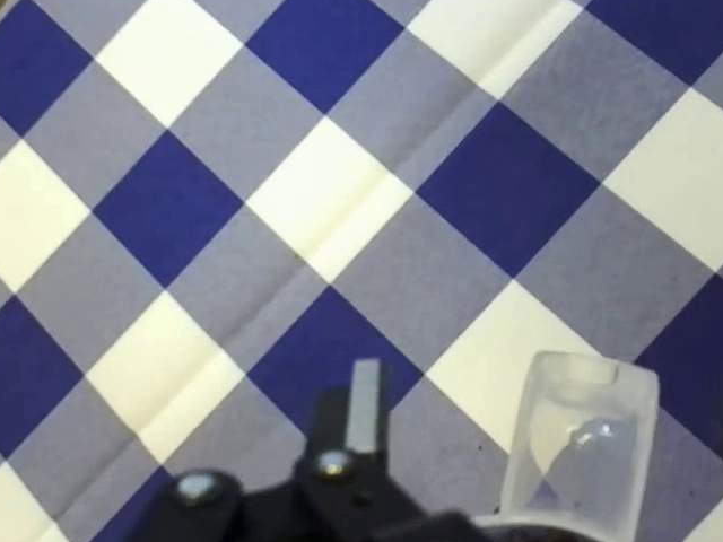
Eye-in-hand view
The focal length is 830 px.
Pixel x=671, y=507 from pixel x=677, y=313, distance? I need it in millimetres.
57 millimeters
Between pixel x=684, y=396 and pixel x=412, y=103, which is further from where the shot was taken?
Pixel x=412, y=103
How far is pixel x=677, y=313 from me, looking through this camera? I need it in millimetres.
242 millimeters
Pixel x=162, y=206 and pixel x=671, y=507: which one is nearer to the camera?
Pixel x=671, y=507
